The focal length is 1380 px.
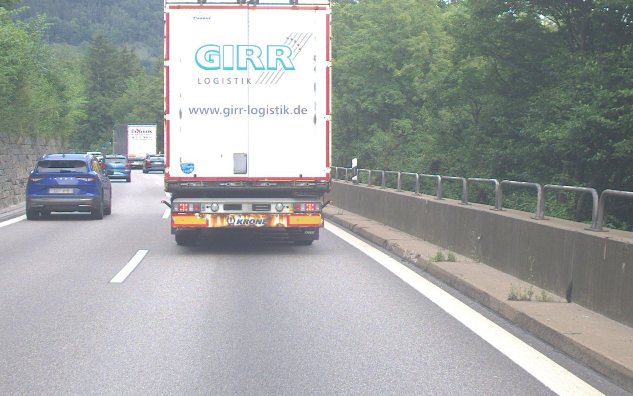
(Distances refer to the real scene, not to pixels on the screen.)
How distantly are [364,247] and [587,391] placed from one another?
1474 centimetres

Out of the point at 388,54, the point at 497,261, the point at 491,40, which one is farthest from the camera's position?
the point at 388,54

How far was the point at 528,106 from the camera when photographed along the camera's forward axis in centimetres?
3964

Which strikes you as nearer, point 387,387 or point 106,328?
point 387,387

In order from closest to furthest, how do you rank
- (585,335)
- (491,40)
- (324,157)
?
(585,335) → (324,157) → (491,40)

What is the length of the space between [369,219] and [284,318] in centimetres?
1875

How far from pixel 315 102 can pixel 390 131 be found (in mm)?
45649

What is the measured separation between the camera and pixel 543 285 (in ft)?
50.7

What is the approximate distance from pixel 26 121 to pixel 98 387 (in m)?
35.9

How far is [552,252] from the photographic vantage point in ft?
49.1

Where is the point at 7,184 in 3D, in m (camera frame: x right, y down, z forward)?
(-8.52, -0.37, 37.98)

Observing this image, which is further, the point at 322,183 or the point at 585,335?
the point at 322,183

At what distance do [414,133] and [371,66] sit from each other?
22.5 ft

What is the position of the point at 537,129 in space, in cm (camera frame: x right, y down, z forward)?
(626, -193, 3926)

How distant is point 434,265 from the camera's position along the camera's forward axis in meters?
19.0

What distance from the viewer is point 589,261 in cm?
1344

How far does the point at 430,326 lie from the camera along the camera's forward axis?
12.7 metres

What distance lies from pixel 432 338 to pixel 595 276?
2.00 m

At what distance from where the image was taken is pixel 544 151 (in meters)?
37.6

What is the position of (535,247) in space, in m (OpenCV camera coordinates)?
(2.49, 0.56, 15.80)

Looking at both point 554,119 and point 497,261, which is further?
point 554,119

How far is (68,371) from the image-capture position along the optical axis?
9897 mm

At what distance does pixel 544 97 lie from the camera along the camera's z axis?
37504 millimetres
